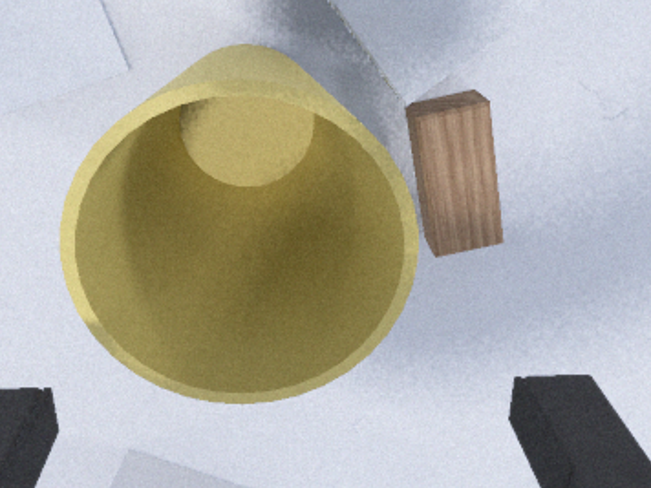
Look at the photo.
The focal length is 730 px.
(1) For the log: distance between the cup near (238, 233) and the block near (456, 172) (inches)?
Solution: 2.9 inches
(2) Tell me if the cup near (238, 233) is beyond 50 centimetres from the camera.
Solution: no
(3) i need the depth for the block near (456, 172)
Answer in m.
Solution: 0.240 metres
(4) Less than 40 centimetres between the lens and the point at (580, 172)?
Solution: yes
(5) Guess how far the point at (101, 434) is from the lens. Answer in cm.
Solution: 29.5 centimetres
